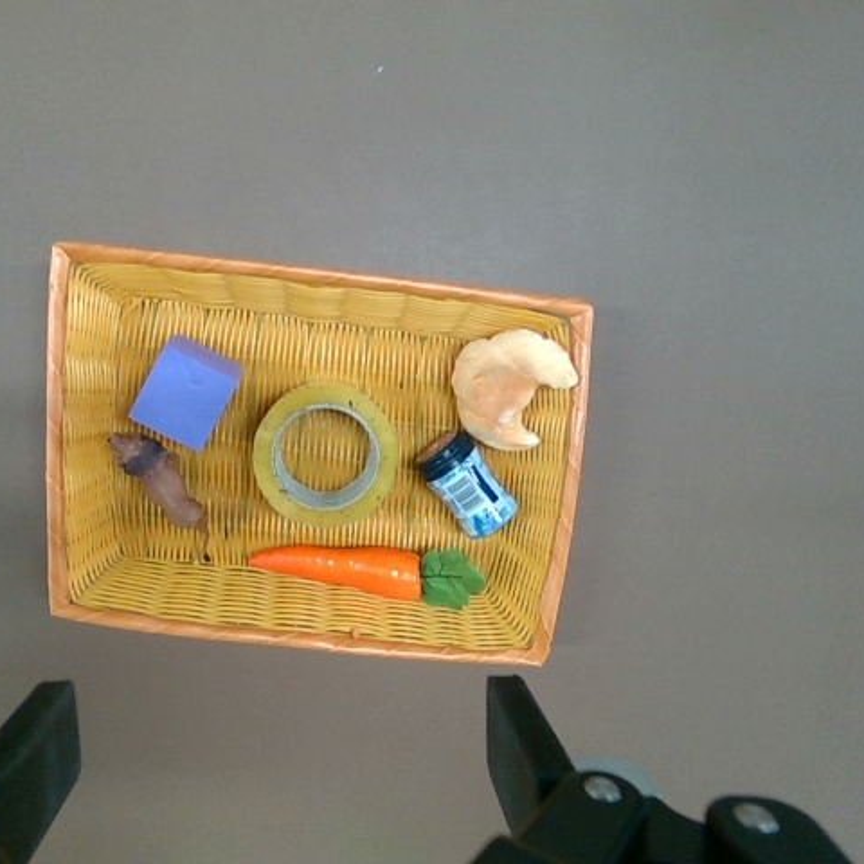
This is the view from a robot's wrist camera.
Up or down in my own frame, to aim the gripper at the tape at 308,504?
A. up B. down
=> B.
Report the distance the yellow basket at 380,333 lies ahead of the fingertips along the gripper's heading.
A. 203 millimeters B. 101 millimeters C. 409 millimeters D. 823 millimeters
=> C.
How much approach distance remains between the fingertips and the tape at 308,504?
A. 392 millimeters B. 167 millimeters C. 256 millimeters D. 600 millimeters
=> A.
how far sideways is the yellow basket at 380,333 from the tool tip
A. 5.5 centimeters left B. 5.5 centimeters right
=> B.
